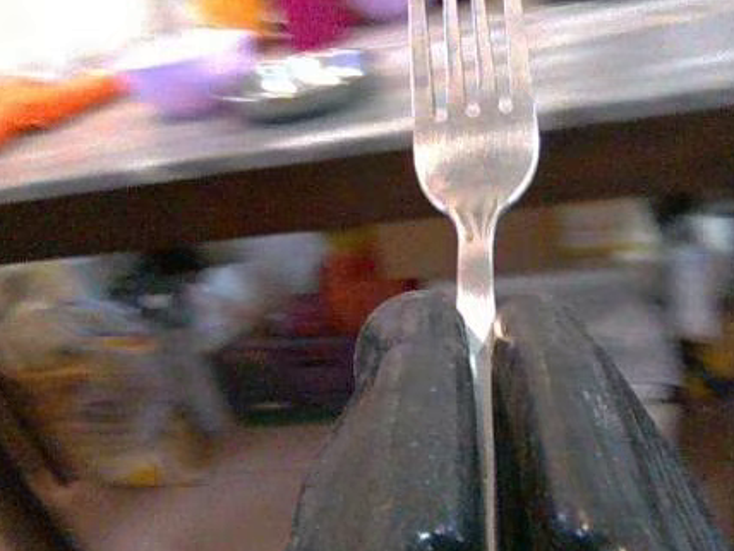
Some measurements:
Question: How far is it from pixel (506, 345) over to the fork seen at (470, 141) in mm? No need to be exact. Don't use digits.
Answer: fifty millimetres

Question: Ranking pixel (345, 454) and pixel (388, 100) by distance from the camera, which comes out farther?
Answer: pixel (388, 100)

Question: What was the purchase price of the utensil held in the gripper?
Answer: The photo cannot show that.

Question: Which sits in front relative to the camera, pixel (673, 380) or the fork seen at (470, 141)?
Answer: the fork seen at (470, 141)

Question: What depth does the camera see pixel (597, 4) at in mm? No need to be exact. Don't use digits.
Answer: seven hundred ninety-eight millimetres

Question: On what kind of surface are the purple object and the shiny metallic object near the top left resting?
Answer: They appear to rest on a light grey tabletop or counter with a dark edge.

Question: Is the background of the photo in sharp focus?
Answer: No, it is blurred.

